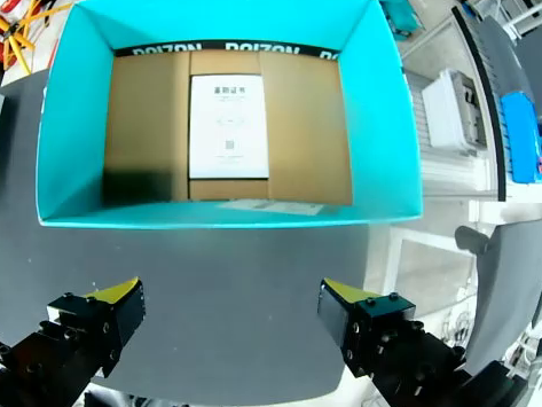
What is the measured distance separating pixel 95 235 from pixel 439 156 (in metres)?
1.551

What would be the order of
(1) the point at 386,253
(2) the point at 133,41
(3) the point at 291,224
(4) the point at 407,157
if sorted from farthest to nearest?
(1) the point at 386,253
(2) the point at 133,41
(4) the point at 407,157
(3) the point at 291,224

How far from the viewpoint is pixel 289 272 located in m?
0.363

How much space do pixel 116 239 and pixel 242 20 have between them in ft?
1.241

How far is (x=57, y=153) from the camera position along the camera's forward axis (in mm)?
188

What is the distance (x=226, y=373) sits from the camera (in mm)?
353

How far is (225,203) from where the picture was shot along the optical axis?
31.6 cm

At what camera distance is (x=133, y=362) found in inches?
12.71

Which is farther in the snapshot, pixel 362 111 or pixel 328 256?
pixel 328 256

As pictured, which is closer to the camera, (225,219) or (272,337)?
(225,219)

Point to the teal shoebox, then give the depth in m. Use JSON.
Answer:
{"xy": [73, 112], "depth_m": 0.212}

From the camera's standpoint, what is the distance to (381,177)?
29.1cm

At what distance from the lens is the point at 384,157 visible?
27.9 cm

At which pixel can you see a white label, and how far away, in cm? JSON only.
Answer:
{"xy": [227, 128], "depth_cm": 34.0}

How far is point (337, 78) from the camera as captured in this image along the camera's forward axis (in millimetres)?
363

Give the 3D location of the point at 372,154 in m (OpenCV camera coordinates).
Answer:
(0.140, -0.065, 0.305)

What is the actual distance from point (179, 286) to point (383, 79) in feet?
1.329

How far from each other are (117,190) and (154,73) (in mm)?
197

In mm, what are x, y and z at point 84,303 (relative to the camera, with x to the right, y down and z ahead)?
(-67, 38, 64)
